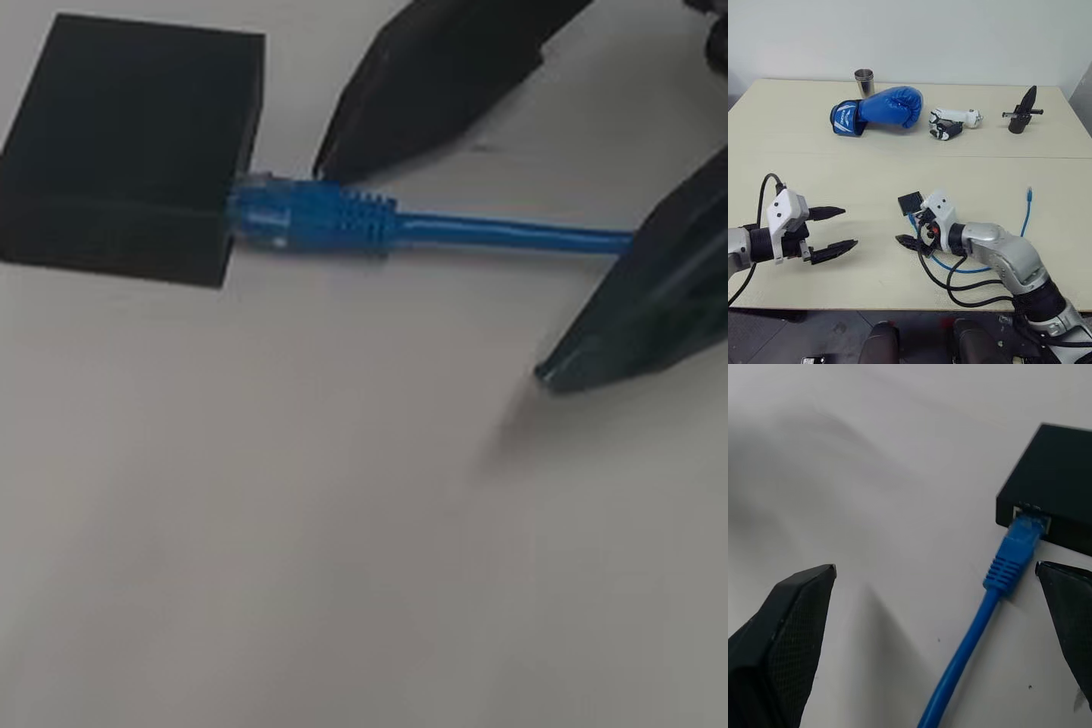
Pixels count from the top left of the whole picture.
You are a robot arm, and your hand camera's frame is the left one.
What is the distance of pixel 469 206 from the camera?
0.806 ft

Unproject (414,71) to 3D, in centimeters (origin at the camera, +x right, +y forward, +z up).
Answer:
(0.9, 23.5, 5.5)

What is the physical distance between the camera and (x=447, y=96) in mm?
240

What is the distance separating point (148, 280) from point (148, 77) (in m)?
0.040

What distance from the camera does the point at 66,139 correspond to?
0.225m

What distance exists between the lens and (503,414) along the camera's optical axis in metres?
0.216

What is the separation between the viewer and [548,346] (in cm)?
22.6

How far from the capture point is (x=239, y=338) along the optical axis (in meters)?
0.223

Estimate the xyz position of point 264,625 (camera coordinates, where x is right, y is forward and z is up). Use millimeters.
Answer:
(-16, 185, -41)

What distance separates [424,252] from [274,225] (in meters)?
0.031

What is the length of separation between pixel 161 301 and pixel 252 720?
85 mm

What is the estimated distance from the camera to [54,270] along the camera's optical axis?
22.7 centimetres

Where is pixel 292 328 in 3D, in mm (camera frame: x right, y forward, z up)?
(-14, 225, 6)

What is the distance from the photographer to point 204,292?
228 mm

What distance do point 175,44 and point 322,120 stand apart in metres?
0.033

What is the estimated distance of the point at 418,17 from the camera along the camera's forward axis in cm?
23.6
